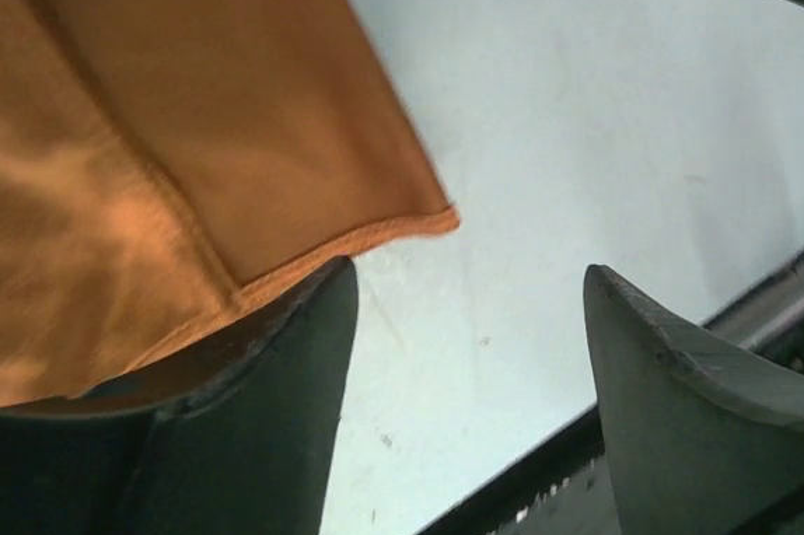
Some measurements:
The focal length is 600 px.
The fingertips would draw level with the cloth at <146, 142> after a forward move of 4.8 cm.
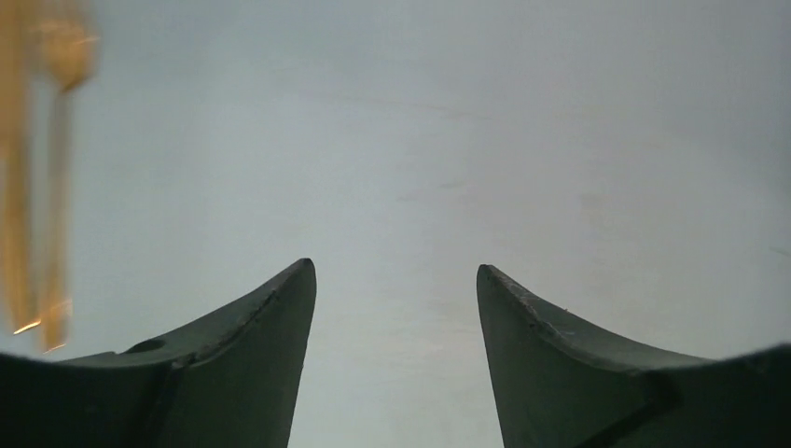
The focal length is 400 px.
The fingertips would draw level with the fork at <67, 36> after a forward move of 13.1 cm.
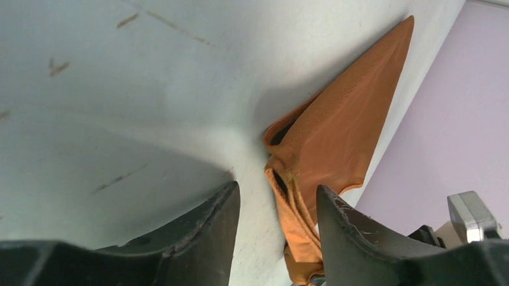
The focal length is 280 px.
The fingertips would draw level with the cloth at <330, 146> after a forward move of 7.5 cm.
